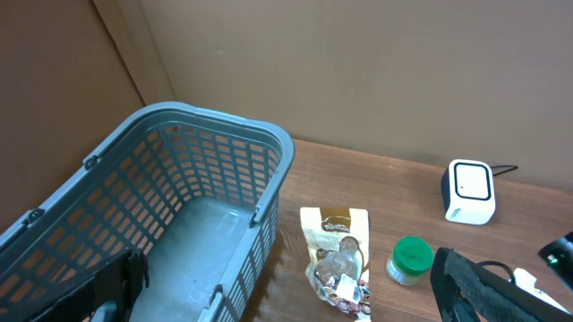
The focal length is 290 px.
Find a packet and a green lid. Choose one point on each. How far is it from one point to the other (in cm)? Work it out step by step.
Packet: at (335, 226), depth ≈ 61.4 cm
Green lid: at (413, 254), depth ≈ 51.9 cm
Gap in the image plane ≈ 12.8 cm
Depth gap = 61.4 − 51.9 = 9.5 cm
Distance = √(gap in the image plane² + depth gap²) = √(12.8² + 9.5²) = 15.9 cm
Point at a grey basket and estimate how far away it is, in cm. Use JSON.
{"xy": [170, 193], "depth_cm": 61.9}
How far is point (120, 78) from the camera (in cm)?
68.4
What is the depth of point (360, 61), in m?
0.63
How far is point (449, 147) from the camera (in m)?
0.72
